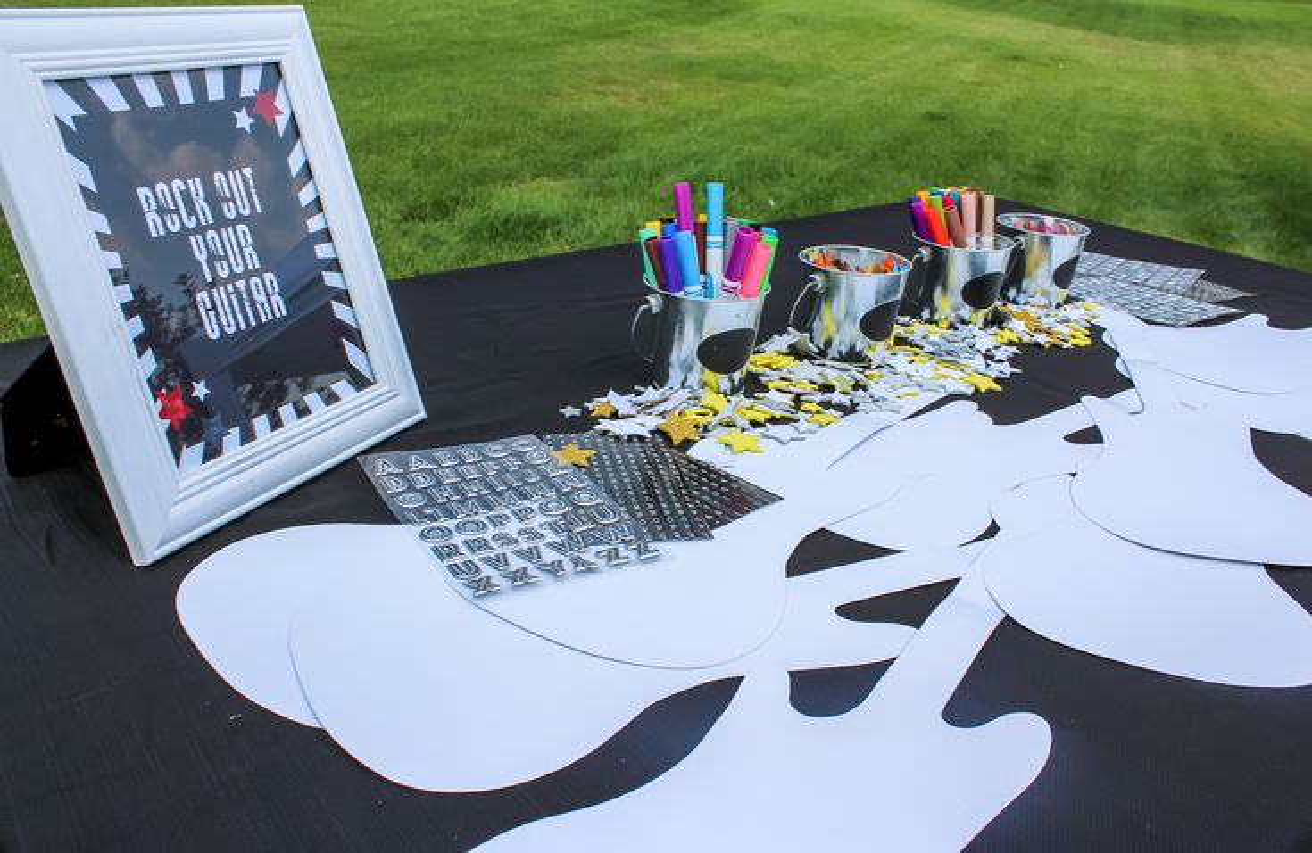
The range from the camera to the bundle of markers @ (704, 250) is 39.9 inches.
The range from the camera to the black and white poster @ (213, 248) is 31.6 inches.
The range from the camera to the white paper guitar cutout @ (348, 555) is 29.5 inches.
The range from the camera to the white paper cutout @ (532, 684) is 25.7 inches.
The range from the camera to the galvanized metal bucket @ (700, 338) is 37.6 inches.
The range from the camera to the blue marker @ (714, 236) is 38.9 inches.
